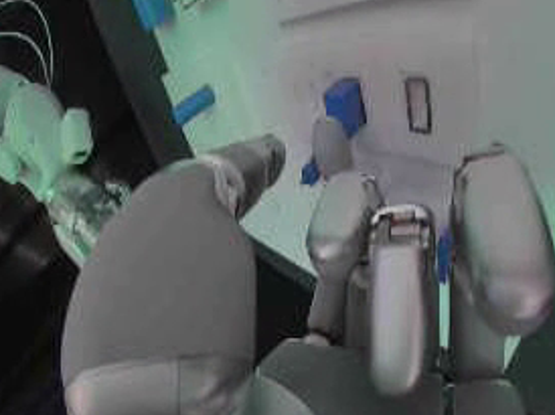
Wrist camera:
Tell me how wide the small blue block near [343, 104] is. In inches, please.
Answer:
1.0 in
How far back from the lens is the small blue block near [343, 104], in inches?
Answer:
Somewhere near 5.2 in.
